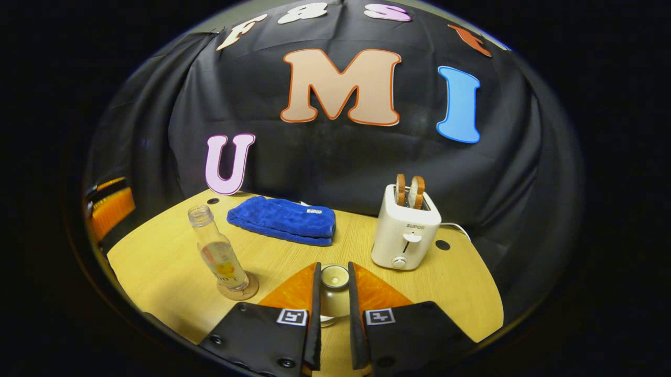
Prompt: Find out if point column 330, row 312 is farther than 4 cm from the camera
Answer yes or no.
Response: Yes

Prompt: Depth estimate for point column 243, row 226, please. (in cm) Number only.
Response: 44.2

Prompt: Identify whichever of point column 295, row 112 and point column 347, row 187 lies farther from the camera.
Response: point column 347, row 187

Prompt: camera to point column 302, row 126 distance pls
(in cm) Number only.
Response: 51.7

